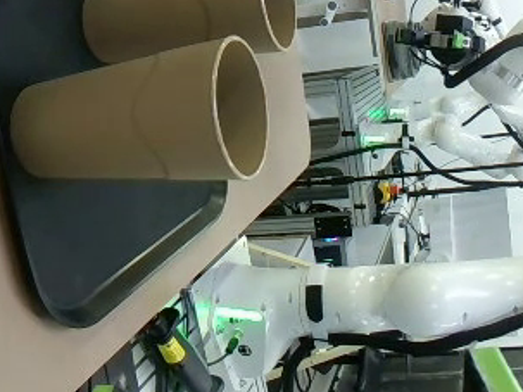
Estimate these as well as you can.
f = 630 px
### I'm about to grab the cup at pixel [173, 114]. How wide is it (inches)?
2.8

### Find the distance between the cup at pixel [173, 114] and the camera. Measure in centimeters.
33.8

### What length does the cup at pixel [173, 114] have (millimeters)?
173

